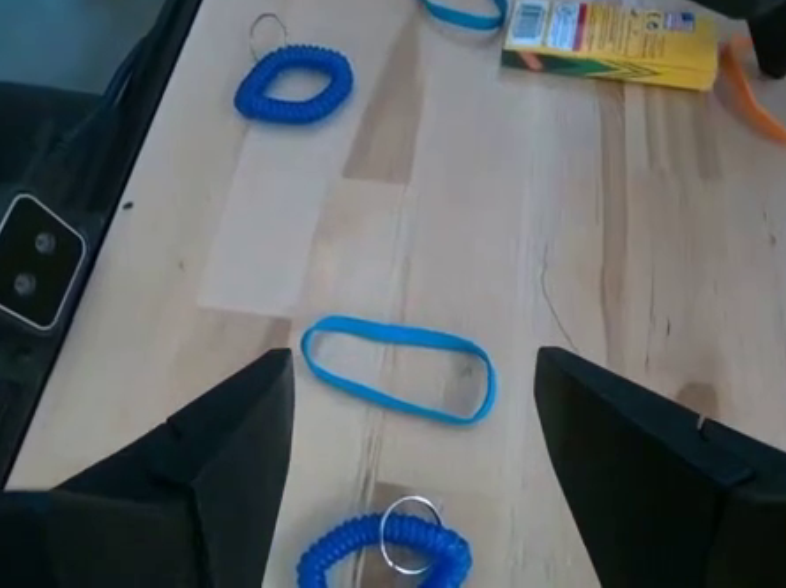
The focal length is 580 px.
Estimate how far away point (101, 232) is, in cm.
25.9
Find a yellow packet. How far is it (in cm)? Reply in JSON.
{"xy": [612, 45], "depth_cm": 26.6}
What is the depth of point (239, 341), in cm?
23.3
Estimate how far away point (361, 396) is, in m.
0.218
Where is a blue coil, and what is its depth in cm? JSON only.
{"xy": [387, 551], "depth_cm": 19.3}
